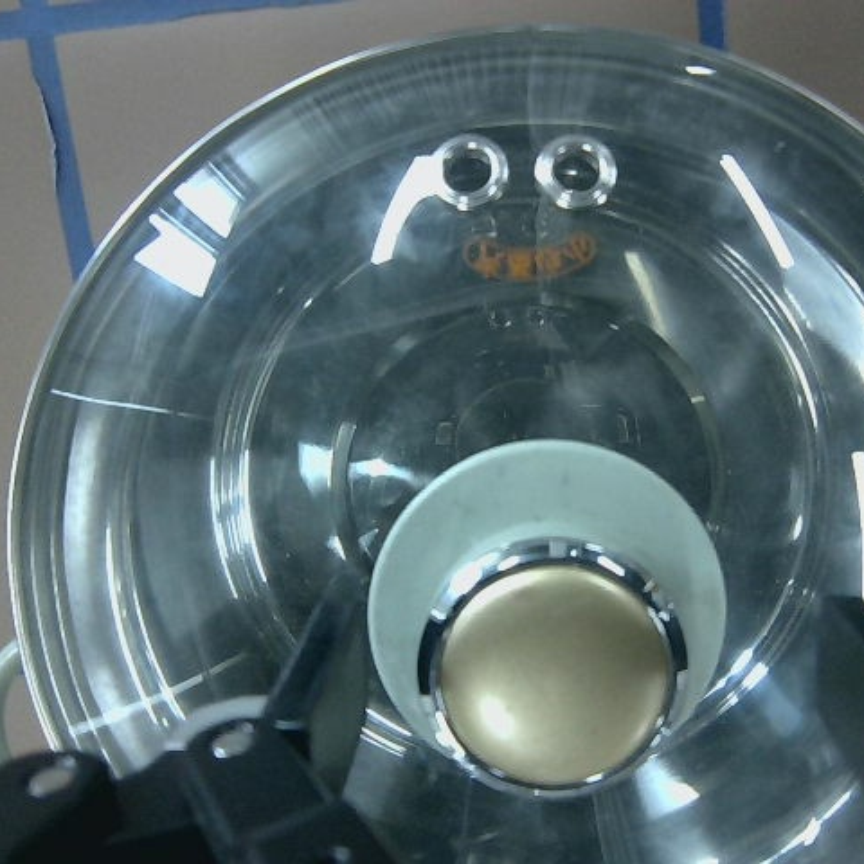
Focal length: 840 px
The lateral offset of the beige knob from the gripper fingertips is 0.7 cm to the left.
